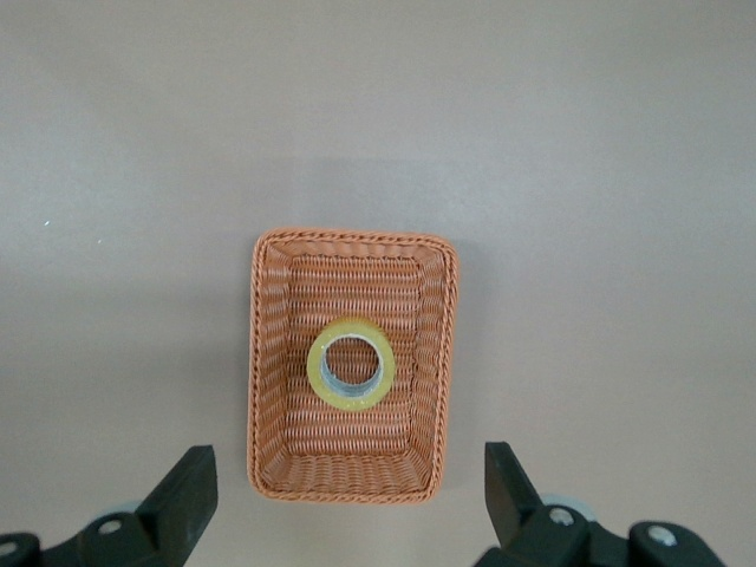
Between the tape and the orange basket at [313, 451], the tinier object in reality is the tape.
camera-frame move from the tape at [345, 396] to the orange basket at [313, 451]: 0.047 m to the left, 0.087 m down and 0.042 m forward
